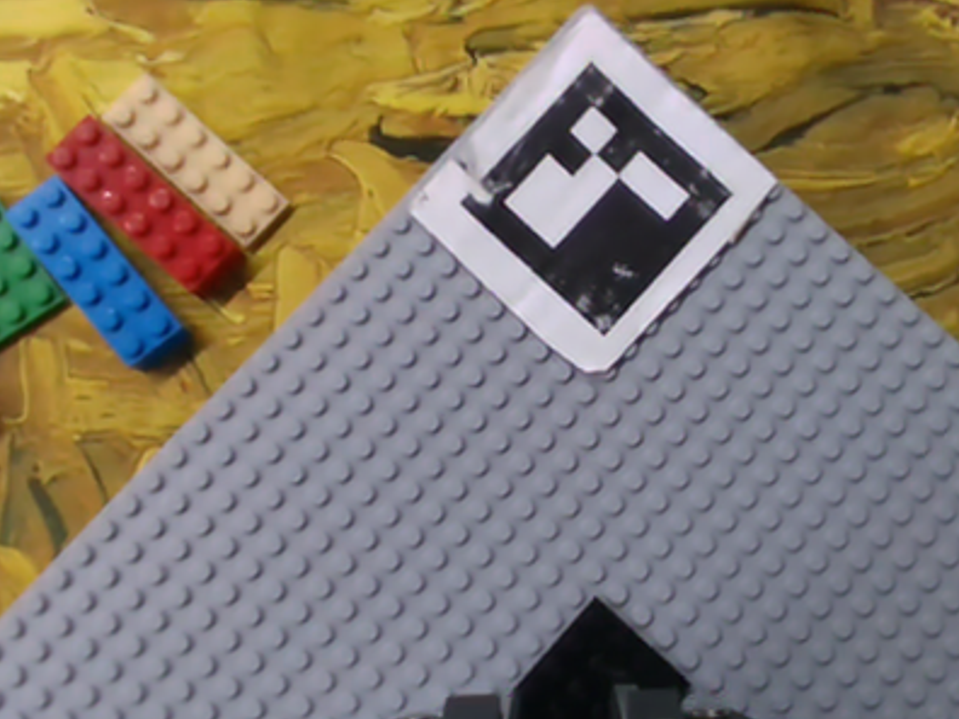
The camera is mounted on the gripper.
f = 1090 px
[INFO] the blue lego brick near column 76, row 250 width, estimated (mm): 15
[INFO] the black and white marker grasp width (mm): 67
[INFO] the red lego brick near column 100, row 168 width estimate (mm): 15
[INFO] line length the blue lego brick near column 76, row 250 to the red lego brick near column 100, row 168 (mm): 21
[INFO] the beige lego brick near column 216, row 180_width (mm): 16
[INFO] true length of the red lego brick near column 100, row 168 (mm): 51
